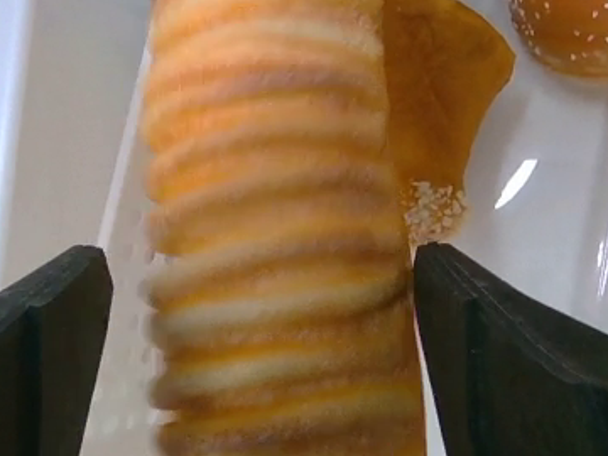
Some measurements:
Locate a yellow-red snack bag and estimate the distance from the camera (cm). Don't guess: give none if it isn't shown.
none
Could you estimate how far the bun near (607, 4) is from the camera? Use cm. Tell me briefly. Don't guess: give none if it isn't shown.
The depth is 22.8 cm.
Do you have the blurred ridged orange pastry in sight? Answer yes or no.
Yes
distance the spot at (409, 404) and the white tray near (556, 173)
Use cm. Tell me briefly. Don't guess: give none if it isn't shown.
roughly 19.1 cm
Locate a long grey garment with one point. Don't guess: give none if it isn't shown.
none
